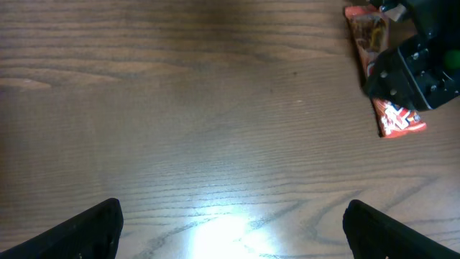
How much more forward travel do the fingers need to be level with the thin orange snack bar?
Approx. 20.1 centimetres.
In this picture, the thin orange snack bar is left of the gripper or right?
Right, that's it.
